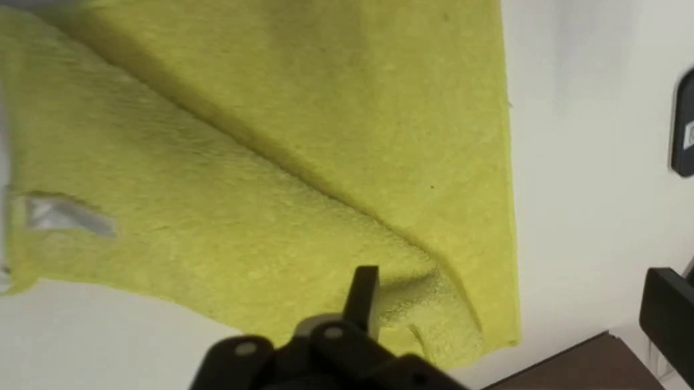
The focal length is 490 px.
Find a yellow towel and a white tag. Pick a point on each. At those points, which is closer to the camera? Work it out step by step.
Yellow towel: at (261, 109), depth ≈ 21.5 cm
White tag: at (693, 127), depth ≈ 32.5 cm
Compare the depths: 21.5 < 32.5
Answer: yellow towel
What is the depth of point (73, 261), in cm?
22.5
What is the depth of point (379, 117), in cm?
23.8
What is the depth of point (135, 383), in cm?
28.9
